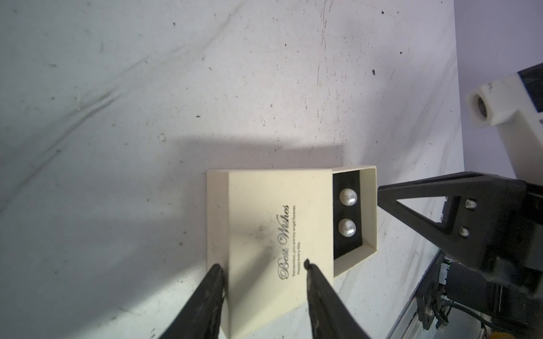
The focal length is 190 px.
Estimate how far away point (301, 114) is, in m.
0.163
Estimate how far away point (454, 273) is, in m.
0.340
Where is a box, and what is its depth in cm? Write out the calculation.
Pixel: (274, 211)
Opposite edges: (290, 169), (294, 307)
Size in pixels = √((294 − 290)² + (307 − 169)²) = 138 px
Physical size ≈ 7.8 cm
Depth = focal length × physical size / size in pixels = 190 × 7.8 / 138 = 10.7 cm
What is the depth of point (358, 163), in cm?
21.3
